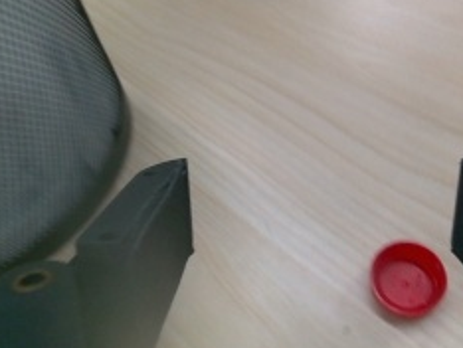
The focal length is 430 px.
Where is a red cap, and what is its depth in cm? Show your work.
Position in the image: (408, 269)
Edges: (381, 304), (432, 254)
Span in pixels = √((432 − 381)² + (304 − 254)²) = 71 px
Actual span ≈ 3.2 cm
Depth = focal length × actual span / span in pixels = 430 × 3.2 / 71 = 19.4 cm
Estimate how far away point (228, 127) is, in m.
0.26
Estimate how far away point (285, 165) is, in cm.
24.3
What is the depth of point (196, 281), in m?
0.21
